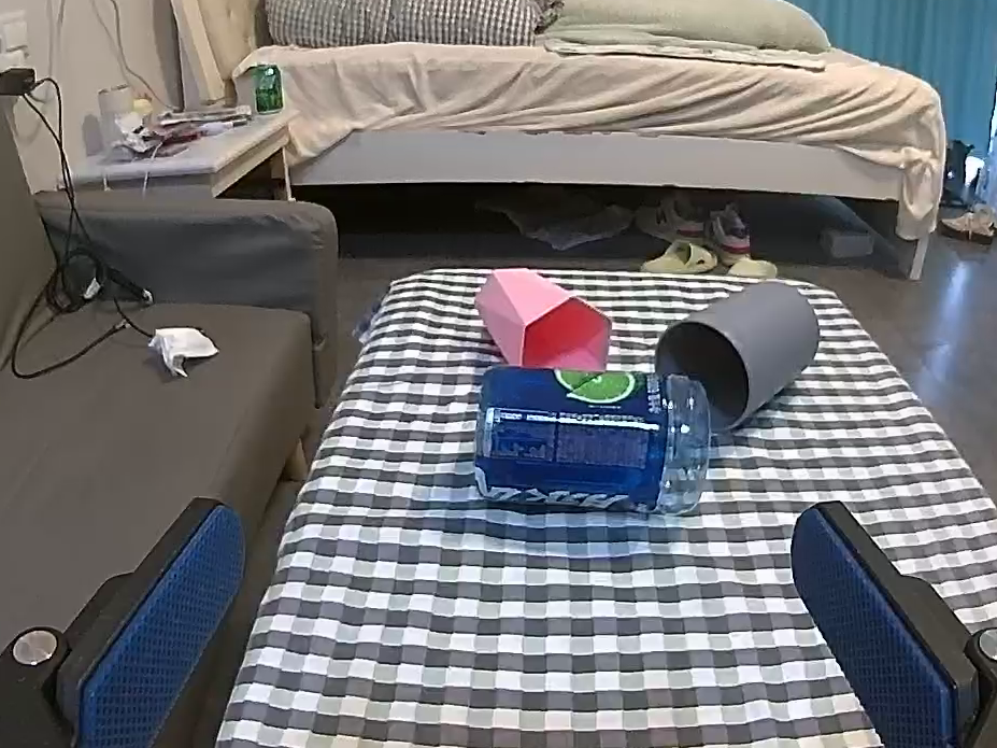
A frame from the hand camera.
Q: Where along the depth axis is the blue bottle seen at x=606, y=441, counting from the camera?
A: roughly 29.8 cm
Q: How long is it, the blue bottle seen at x=606, y=441?
A: roughly 11.1 cm
Q: I want to know how far the plain grey cup seen at x=749, y=343 is from the camera.
A: roughly 36.2 cm
Q: From this photo, how wide is the blue bottle seen at x=606, y=441?
A: roughly 6.6 cm
Q: Calculate the distance from the blue bottle seen at x=606, y=441 to the plain grey cup seen at x=749, y=343.
A: roughly 12.0 cm
